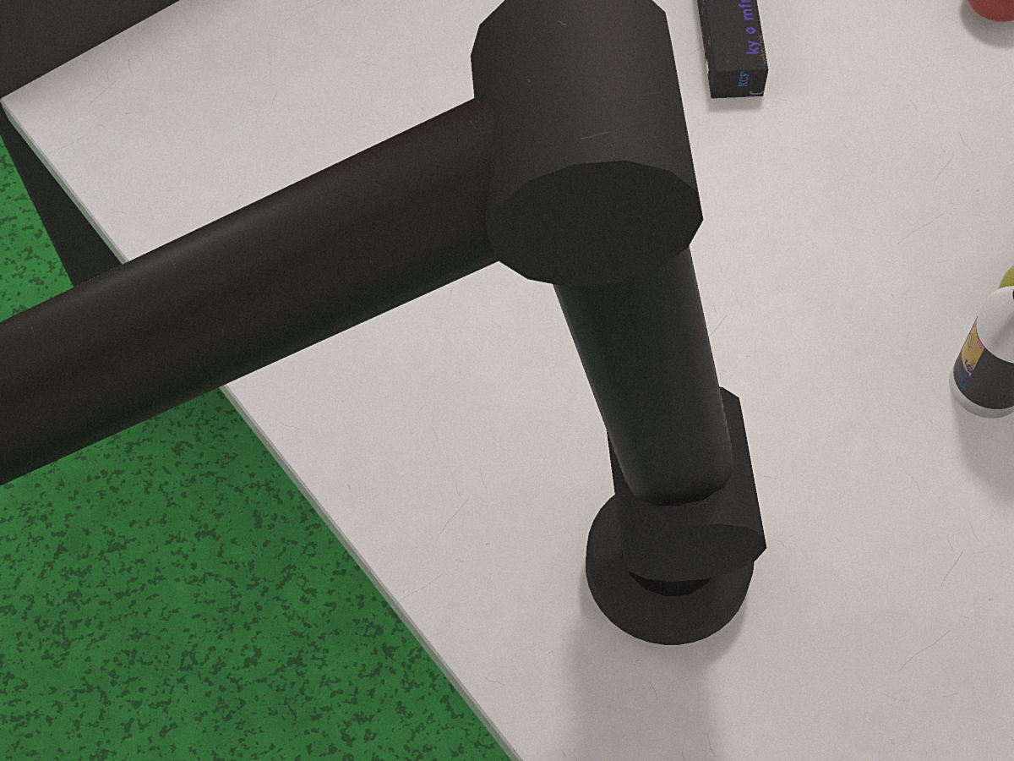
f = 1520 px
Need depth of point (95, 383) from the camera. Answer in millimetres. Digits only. 695
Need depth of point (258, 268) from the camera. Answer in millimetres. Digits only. 676
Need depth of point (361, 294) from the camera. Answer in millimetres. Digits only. 681
